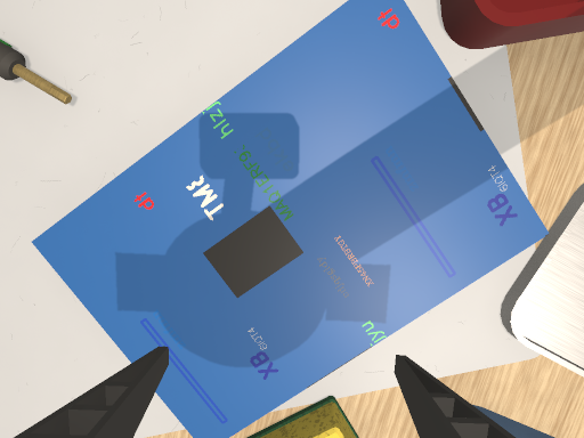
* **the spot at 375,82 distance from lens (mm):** 194
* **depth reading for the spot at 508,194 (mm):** 202
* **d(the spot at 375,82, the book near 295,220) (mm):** 84
